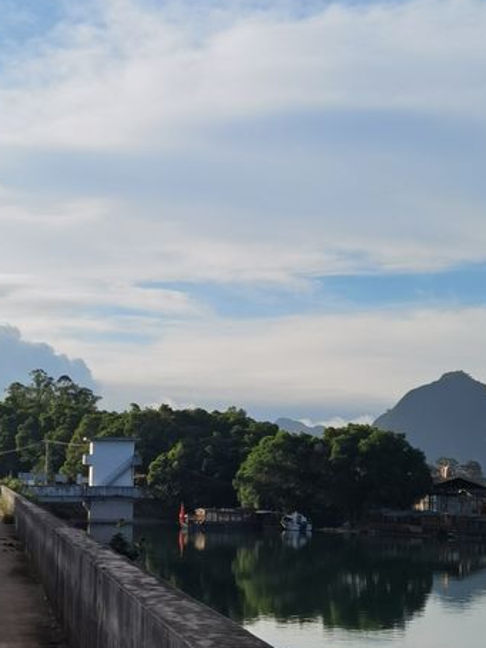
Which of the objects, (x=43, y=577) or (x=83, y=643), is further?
(x=43, y=577)

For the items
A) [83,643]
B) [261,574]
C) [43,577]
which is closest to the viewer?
[83,643]

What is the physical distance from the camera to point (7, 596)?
755 inches

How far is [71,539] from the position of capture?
48.7ft

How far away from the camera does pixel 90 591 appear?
1104cm

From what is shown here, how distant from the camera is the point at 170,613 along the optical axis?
23.8 ft

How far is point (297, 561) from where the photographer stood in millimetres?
78711

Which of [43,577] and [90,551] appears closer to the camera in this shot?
[90,551]

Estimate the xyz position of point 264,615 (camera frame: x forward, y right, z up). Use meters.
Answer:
(49.28, 0.83, -11.41)

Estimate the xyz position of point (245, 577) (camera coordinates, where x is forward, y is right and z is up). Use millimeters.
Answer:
(66468, 148, -13369)

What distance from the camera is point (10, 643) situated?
1382 cm

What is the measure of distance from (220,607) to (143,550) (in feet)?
75.1

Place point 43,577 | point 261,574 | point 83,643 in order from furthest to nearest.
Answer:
point 261,574, point 43,577, point 83,643

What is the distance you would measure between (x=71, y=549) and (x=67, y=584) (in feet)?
1.89

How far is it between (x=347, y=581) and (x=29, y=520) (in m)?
41.3

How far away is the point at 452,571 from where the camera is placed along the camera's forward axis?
2945 inches

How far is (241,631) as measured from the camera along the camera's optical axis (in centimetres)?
673

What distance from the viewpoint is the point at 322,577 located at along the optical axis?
224 ft

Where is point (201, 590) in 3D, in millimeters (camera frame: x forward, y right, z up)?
(58922, -1929, -12471)

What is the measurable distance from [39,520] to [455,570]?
186ft

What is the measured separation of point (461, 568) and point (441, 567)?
1217 millimetres

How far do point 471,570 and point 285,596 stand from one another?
22.8 meters
